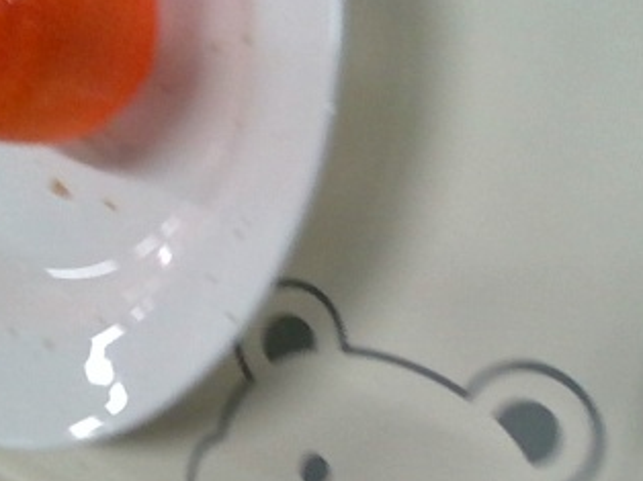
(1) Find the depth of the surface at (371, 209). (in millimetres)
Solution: 205 millimetres.
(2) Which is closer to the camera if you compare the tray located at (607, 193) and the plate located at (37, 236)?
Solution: The tray.
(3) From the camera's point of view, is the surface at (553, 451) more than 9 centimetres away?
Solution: Yes.
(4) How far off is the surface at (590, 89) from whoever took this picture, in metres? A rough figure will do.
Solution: 0.18 metres.
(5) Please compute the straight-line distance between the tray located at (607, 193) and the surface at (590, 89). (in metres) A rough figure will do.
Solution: 0.02 metres.
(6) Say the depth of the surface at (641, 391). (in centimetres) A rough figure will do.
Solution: 18 centimetres.
